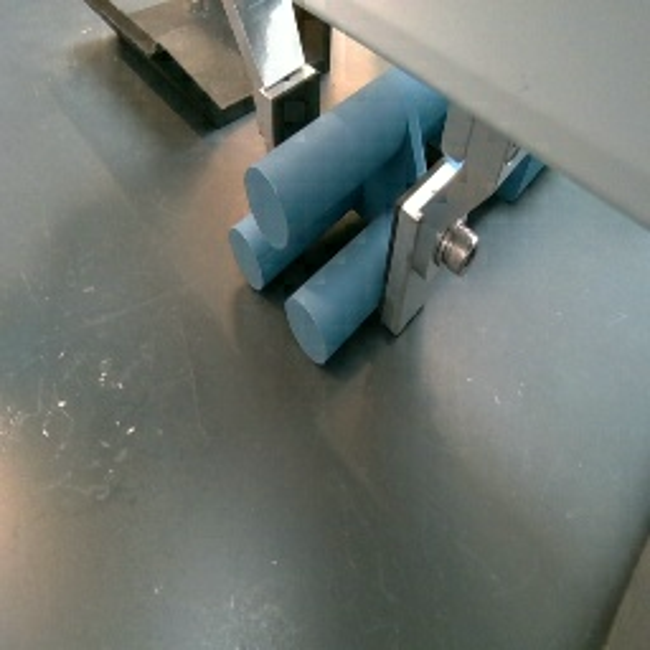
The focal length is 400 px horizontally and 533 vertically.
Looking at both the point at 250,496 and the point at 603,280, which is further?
the point at 603,280

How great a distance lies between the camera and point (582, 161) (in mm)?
53

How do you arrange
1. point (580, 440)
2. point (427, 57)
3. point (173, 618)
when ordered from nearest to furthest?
point (427, 57)
point (173, 618)
point (580, 440)

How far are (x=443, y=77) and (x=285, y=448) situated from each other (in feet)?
0.27

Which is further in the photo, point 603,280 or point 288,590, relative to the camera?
point 603,280

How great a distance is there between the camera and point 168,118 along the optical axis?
0.676 feet

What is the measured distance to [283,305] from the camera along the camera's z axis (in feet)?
0.47

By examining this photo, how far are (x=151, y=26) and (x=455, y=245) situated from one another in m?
0.24

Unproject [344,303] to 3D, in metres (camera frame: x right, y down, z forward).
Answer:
(0.008, -0.005, 0.121)

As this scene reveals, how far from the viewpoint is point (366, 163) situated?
121 mm

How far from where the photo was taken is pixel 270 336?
0.444ft

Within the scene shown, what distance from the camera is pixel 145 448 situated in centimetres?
11.4

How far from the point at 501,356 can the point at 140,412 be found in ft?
0.38

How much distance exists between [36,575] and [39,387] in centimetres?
4.5

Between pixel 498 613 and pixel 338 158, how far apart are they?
0.320 ft

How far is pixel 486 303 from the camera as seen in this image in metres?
0.15

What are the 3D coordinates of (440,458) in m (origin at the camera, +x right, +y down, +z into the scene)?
(0.036, 0.028, 0.115)

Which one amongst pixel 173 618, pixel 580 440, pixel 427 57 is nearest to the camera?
pixel 427 57

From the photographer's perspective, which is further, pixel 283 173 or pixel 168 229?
pixel 168 229

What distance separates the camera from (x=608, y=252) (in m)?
0.16

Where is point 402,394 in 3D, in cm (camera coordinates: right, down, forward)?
(2.7, 1.6, 12.5)

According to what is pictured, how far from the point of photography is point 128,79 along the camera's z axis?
0.23 metres

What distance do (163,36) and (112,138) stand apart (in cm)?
7.8
